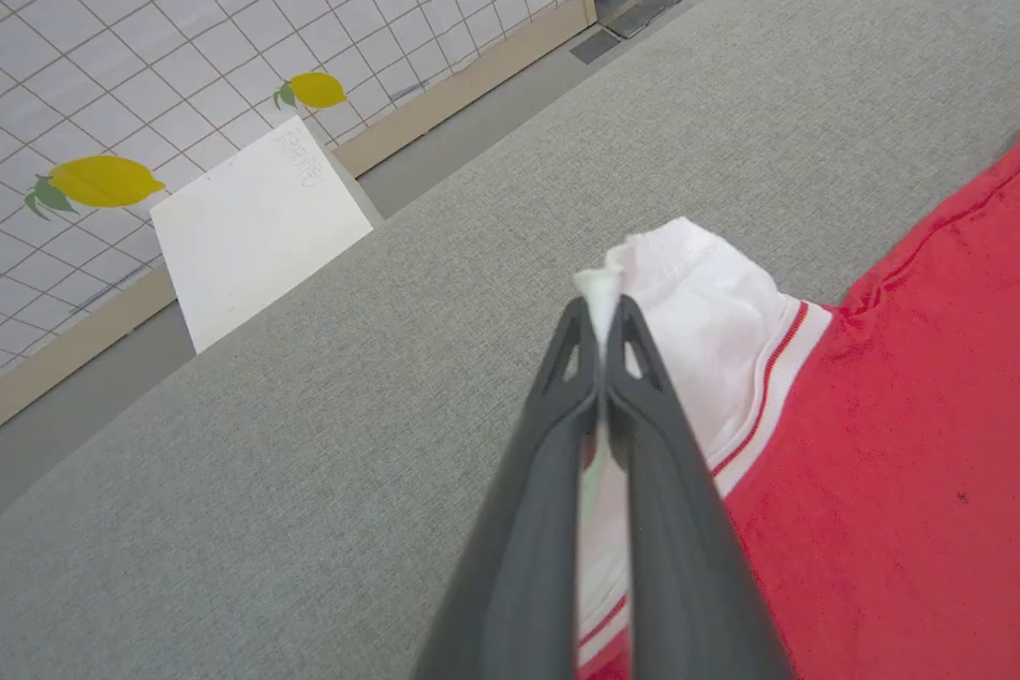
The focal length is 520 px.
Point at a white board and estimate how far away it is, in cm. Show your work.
Location: (257, 228)
Endpoints: (172, 282), (343, 166)
Size in pixels = sqrt((343 - 172)^2 + (282 - 166)^2) = 207 px
Actual size ≈ 23.6 cm
Distance from the camera = focal length * actual size / size in pixels = 520 * 23.6 / 207 = 59.3 cm
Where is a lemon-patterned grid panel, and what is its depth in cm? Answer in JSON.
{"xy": [111, 69], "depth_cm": 53.1}
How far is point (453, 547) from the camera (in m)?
0.197
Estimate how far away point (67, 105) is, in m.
0.526
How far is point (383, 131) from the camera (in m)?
0.784
